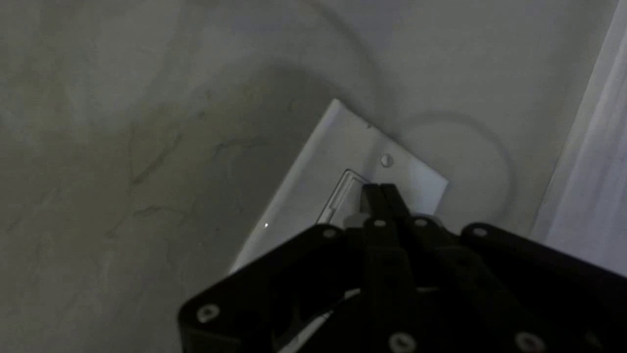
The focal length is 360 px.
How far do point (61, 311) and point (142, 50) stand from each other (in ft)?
0.37

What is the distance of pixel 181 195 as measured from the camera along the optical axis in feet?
0.52

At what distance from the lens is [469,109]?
219 mm

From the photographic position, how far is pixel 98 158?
0.492 feet

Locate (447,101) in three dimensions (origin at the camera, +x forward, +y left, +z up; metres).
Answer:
(0.214, -0.078, 0.046)

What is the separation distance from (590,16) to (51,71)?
0.34 metres

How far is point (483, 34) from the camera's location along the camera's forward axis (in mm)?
226

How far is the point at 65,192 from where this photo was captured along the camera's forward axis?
0.14 meters

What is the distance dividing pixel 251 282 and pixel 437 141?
15.2 centimetres

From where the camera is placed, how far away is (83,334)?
14.4 centimetres

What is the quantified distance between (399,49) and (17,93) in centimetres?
18.1

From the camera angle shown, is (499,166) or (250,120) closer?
(250,120)

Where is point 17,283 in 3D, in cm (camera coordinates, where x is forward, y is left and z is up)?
(13.8, 11.4, -4.1)

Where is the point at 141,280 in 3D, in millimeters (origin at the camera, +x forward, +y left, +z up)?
(152, 74, -43)

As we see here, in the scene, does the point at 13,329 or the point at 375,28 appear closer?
the point at 13,329

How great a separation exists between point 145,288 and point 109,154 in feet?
0.19

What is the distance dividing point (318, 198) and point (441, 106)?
3.75 inches

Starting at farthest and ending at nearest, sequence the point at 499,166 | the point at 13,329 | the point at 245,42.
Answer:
the point at 499,166
the point at 245,42
the point at 13,329

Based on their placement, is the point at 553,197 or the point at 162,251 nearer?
the point at 162,251

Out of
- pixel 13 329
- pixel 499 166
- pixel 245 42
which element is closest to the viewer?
pixel 13 329

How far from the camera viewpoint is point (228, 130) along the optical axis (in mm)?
169

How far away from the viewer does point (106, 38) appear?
0.15 m

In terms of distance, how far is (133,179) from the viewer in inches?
6.05
